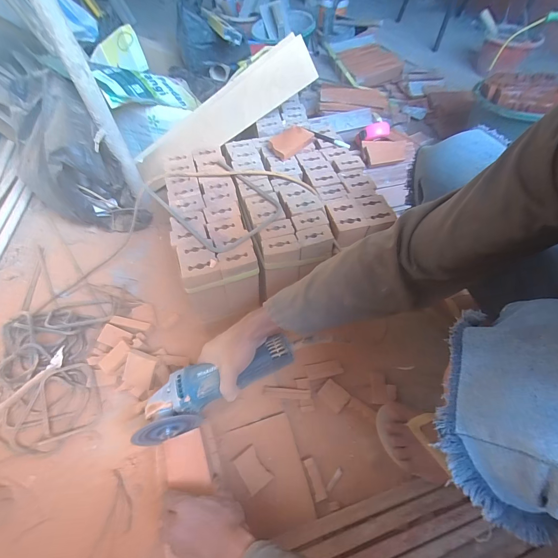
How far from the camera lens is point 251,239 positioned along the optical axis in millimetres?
518

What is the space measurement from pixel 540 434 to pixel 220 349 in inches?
14.43

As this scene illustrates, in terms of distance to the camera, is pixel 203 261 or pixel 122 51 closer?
pixel 203 261

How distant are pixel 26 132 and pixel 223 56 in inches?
27.56

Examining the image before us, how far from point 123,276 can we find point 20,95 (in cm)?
52.2

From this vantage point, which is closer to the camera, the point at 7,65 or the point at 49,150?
the point at 49,150

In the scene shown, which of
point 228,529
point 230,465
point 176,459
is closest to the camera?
point 228,529

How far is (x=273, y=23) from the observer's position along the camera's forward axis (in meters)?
1.279

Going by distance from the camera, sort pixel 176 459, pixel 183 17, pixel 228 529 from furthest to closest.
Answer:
pixel 183 17 → pixel 176 459 → pixel 228 529

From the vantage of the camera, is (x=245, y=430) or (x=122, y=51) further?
(x=122, y=51)

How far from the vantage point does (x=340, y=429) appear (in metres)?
0.557

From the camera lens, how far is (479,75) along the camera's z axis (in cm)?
134.0

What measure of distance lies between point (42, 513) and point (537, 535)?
0.670 m

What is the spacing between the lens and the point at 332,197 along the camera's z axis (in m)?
0.592

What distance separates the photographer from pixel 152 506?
0.487 m

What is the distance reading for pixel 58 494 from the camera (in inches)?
19.39

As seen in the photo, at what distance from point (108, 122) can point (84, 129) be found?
0.177 feet

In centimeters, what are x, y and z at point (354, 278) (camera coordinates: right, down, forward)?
(10.3, -0.1, 39.5)

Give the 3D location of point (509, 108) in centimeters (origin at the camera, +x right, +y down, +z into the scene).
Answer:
(63.1, -46.7, 79.4)

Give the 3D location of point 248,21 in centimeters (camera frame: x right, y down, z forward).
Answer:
(-14.3, -119.3, 134.2)

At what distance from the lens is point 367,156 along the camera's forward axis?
0.848 meters

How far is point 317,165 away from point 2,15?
107.9 cm

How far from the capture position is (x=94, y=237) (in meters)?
0.797
